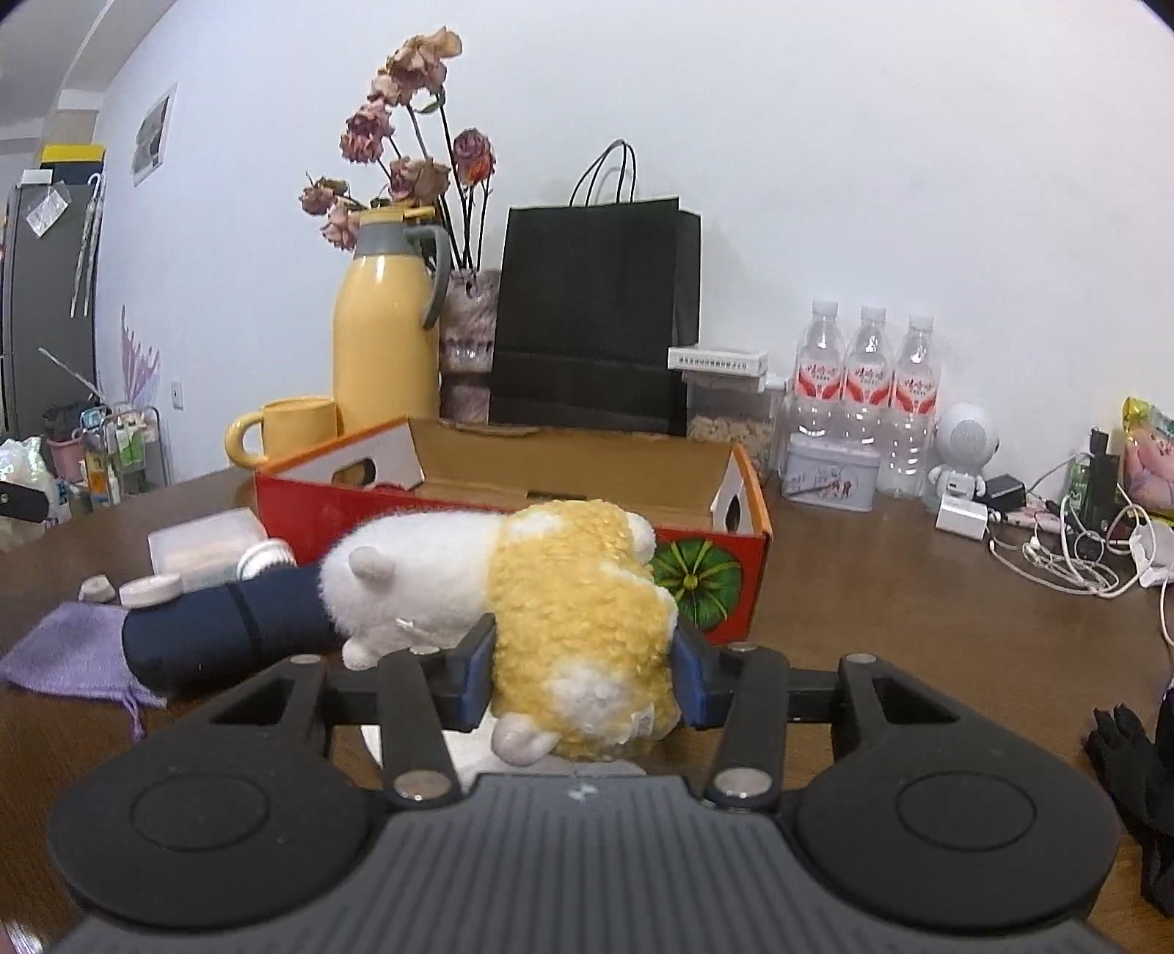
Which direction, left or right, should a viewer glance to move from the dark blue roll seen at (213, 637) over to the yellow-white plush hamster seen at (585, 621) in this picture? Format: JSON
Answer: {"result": "right"}
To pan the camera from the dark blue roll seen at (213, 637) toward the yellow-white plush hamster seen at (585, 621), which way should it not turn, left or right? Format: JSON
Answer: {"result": "left"}
